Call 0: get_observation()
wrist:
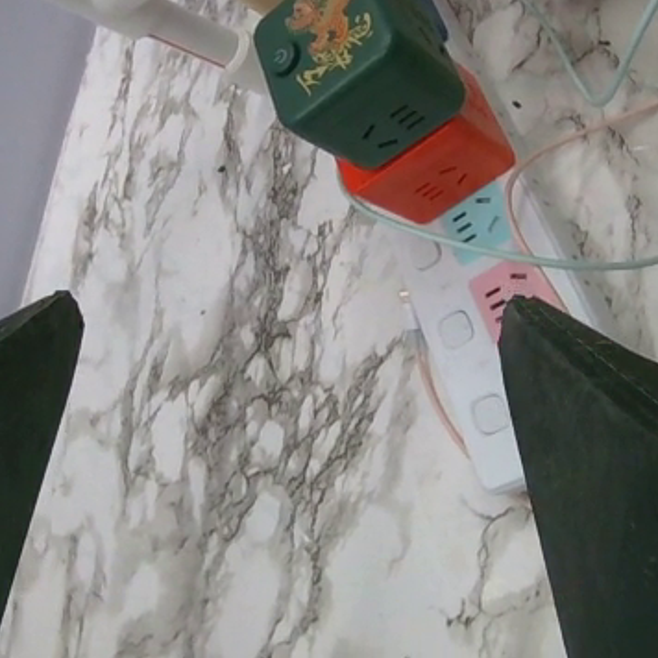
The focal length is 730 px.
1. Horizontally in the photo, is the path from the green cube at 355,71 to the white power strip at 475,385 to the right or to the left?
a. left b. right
b.
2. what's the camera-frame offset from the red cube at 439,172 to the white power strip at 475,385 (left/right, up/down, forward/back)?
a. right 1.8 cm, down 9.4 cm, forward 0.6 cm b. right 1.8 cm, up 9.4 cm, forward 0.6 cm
a.
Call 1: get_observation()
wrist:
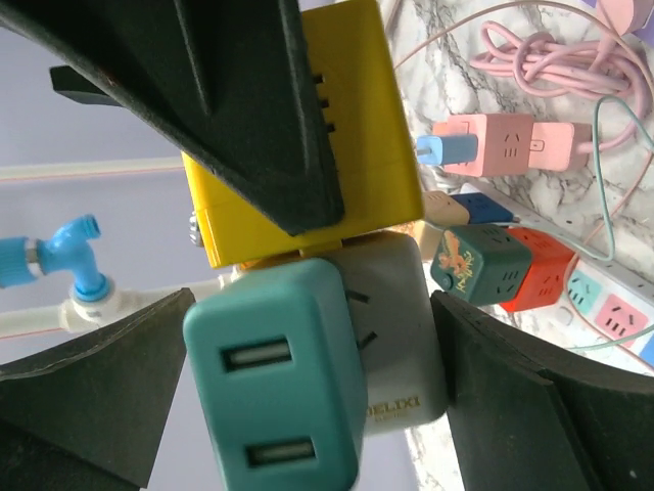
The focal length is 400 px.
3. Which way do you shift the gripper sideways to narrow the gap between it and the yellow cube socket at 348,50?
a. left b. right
b.
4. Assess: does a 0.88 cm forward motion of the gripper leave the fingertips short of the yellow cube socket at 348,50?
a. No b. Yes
b.
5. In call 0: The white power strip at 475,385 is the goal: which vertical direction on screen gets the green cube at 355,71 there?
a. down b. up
a.
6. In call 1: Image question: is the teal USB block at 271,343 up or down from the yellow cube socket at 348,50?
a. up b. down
b.
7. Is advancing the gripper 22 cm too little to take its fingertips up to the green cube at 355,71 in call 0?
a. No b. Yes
a.
